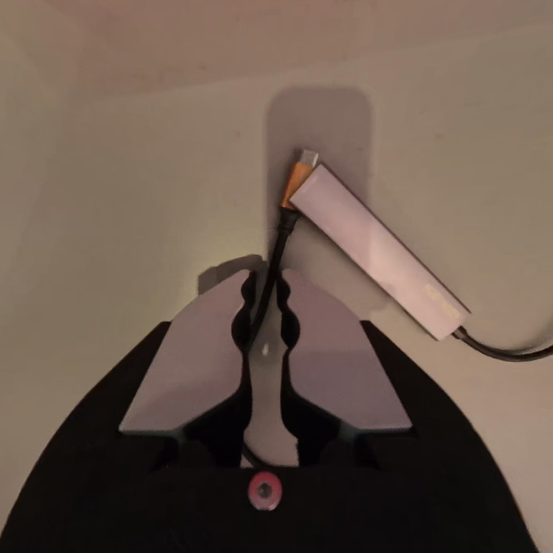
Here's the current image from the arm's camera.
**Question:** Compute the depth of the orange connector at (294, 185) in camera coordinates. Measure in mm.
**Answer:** 134 mm

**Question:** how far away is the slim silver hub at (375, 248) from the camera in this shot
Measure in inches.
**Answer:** 5.4 in

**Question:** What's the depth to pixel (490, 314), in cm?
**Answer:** 15.3 cm

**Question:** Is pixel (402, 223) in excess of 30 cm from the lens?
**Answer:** no

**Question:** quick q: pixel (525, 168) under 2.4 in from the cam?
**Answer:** no

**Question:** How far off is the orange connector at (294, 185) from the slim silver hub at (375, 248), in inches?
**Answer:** 1.9 in

